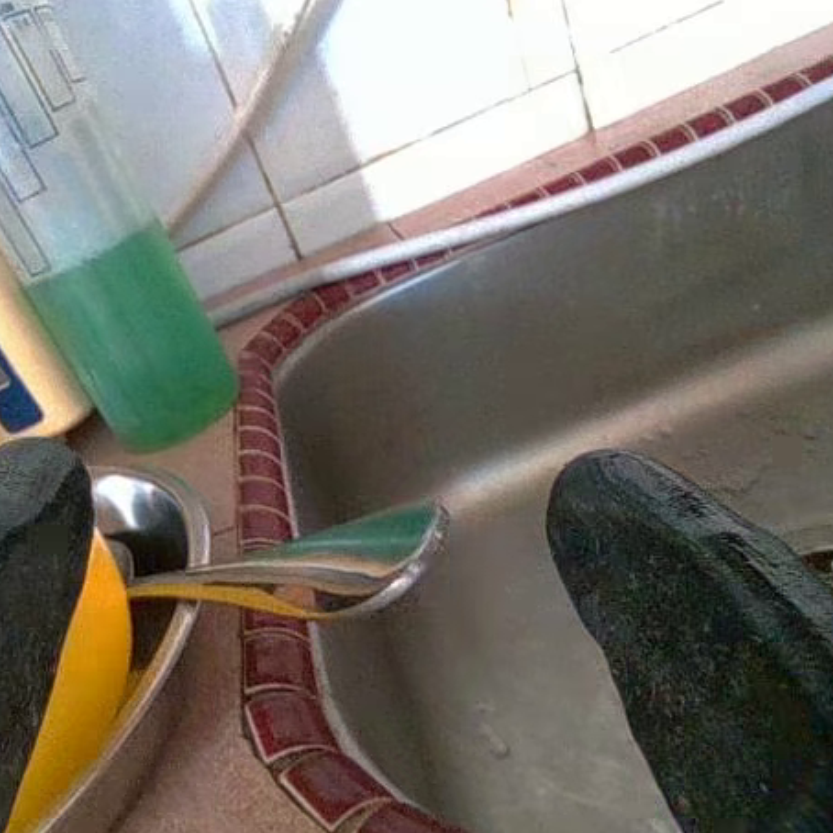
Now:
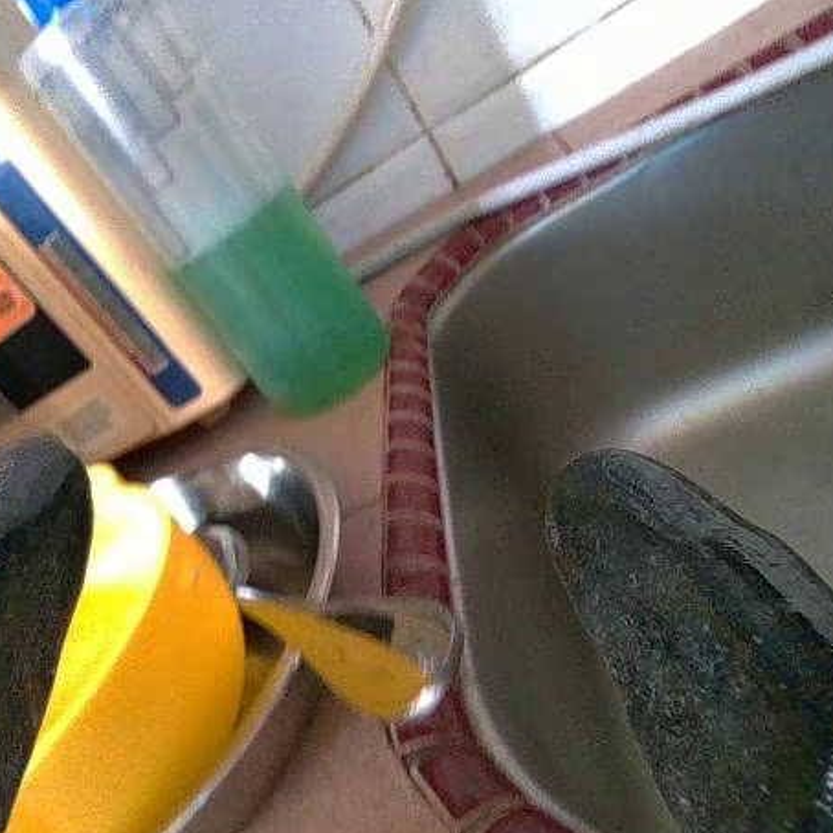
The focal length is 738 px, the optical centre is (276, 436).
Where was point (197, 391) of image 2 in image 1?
[37, 416]
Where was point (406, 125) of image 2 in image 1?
[258, 195]
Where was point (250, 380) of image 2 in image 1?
[95, 410]
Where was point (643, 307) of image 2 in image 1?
[458, 383]
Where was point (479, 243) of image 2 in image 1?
[322, 308]
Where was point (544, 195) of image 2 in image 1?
[380, 273]
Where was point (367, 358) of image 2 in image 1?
[217, 399]
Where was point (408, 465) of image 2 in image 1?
[261, 497]
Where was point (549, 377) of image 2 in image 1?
[377, 438]
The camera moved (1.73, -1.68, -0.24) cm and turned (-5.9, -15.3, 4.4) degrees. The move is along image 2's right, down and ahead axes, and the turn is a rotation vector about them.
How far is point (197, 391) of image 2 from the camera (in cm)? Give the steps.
In image 1: (37, 416)
Lens distortion: small
With the camera's turn undone = (37, 416) rotated by (5.9, 15.3, -4.4) degrees = (237, 352)
Disparity in x = 237 − 197 = 40 px
Pixels from centre = 237 − 276 = -39 px
Depth = (focal length × move right − pixels from centre × move ahead) ÷ disparity = (738 × 1.73 − (-39) × (-0.24)) ÷ 40 = (1276.74 − 9.36) ÷ 40 = 1267.38 ÷ 40 = 31.7 cm
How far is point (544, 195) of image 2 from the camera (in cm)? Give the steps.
In image 1: (380, 273)
Lens distortion: small
With the camera's turn undone = (380, 273) rotated by (5.9, 15.3, -4.4) degrees = (583, 158)
Disparity in x = 583 − 544 = 39 px
Pixels from centre = 583 − 276 = 307 px
Depth = (focal length × move right − pixels from centre × move ahead) ÷ disparity = (738 × 1.73 − 307 × (-0.24)) ÷ 39 = (1276.74 − (-73.68)) ÷ 39 = 1350.42 ÷ 39 = 34.6 cm
